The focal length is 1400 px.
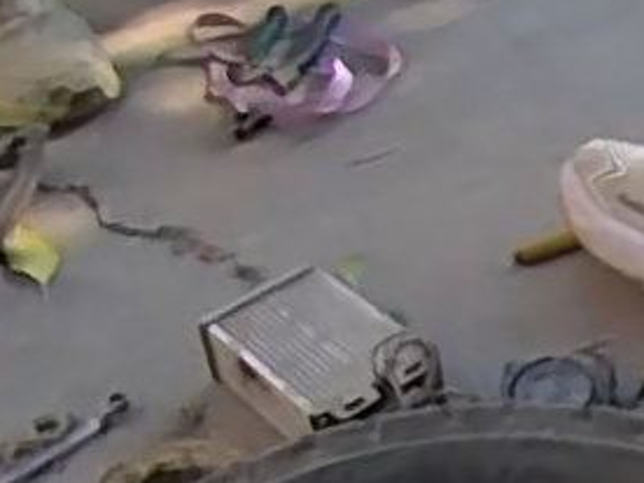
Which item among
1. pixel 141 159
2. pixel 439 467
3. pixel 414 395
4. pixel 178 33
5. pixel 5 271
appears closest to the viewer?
pixel 439 467

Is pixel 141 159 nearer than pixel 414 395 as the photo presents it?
No

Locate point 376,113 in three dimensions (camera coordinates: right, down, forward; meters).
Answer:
(0.041, -0.096, 1.042)

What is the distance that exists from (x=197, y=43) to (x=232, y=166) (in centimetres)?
17.0

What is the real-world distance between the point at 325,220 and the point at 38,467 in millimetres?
253

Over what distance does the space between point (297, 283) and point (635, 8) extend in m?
0.470

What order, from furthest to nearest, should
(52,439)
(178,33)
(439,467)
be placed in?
(178,33), (52,439), (439,467)

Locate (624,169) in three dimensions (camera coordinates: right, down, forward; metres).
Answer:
(0.178, -0.043, 0.810)

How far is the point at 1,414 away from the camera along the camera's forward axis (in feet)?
2.803

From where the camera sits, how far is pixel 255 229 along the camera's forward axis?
3.117 ft

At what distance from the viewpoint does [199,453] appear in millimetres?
735

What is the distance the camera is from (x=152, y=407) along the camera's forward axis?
32.41 inches

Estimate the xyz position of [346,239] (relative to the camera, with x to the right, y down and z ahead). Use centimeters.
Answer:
(1.6, -0.2, 91.6)

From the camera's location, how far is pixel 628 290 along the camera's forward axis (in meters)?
0.799

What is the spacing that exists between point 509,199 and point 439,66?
0.605 ft

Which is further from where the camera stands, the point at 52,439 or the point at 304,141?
the point at 304,141

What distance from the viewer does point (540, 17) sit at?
1.142 metres

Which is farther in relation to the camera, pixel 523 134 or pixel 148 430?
pixel 523 134

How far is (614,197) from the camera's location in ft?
2.662

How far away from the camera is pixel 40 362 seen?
0.881m

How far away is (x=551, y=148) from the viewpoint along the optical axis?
989 millimetres

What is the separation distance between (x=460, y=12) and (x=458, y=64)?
3.85 inches

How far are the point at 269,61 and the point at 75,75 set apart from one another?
0.485 feet
